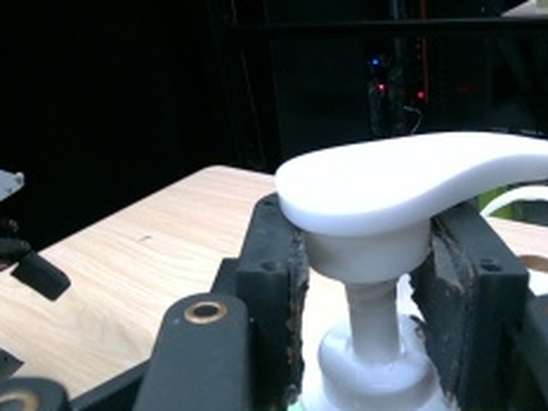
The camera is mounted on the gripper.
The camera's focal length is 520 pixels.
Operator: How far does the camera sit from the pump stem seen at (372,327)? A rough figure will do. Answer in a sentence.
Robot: I'd say 0.10 m.
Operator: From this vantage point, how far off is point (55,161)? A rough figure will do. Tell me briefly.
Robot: Depth: 1.47 m.
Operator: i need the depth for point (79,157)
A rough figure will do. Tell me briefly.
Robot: 1.52 m.
